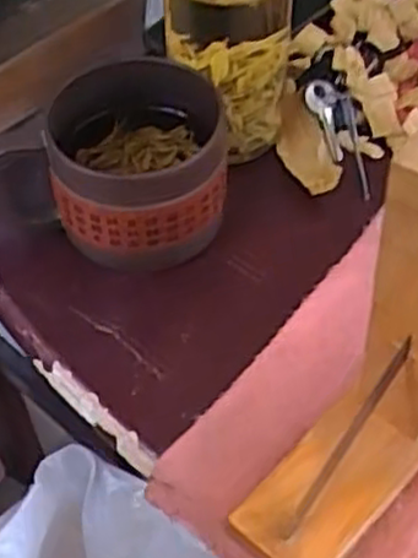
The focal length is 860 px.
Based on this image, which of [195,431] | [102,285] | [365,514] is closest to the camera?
[365,514]

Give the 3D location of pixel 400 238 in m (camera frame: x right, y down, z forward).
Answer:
(0.066, -0.014, 0.305)

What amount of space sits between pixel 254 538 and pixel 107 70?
10.37 inches

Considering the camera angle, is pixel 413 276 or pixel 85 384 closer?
pixel 413 276

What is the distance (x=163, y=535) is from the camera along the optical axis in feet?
1.776

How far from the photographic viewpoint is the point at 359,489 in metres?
0.379

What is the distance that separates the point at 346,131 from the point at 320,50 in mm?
77

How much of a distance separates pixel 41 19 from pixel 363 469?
1.271 metres

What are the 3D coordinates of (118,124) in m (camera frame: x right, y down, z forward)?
(-0.054, -0.091, 0.505)

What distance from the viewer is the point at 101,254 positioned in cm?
47.2

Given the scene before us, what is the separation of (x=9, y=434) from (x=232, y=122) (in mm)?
436

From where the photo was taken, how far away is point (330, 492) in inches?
14.72

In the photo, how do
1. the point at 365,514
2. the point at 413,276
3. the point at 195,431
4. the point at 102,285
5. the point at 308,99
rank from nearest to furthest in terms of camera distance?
the point at 413,276 < the point at 365,514 < the point at 195,431 < the point at 102,285 < the point at 308,99

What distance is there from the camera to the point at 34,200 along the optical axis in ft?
1.598

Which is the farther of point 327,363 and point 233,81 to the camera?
point 233,81

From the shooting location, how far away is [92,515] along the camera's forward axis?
55.1 cm

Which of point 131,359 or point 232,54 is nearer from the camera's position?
point 131,359

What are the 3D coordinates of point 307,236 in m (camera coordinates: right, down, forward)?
(0.054, -0.024, 0.483)

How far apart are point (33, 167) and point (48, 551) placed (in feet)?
0.857

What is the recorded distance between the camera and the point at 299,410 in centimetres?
41.1

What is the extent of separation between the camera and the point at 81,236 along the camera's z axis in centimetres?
46.7

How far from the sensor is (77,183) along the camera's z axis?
17.14 inches

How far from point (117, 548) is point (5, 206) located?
0.229 metres
